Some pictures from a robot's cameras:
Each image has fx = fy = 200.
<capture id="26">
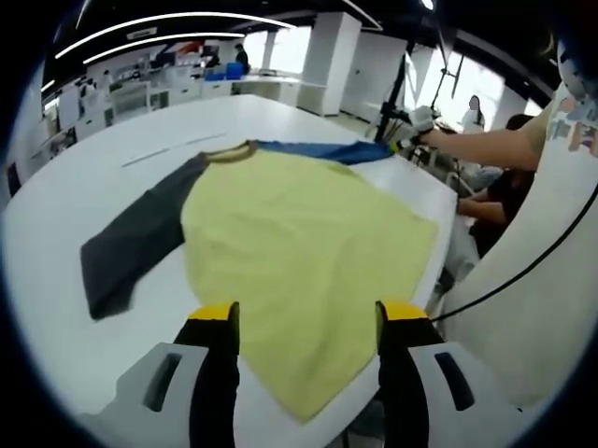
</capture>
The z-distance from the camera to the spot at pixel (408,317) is 82 mm.
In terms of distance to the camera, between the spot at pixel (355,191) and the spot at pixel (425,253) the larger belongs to the spot at pixel (355,191).
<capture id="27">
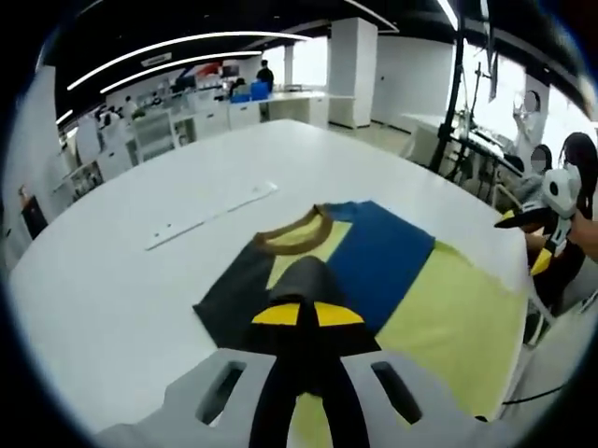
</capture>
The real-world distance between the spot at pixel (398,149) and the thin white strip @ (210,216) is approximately 3430 mm.
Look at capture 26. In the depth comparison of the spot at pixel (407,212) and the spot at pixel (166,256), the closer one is the spot at pixel (166,256).
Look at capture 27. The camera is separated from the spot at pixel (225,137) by 732 mm.
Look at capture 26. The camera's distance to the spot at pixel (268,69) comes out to 3741 mm.
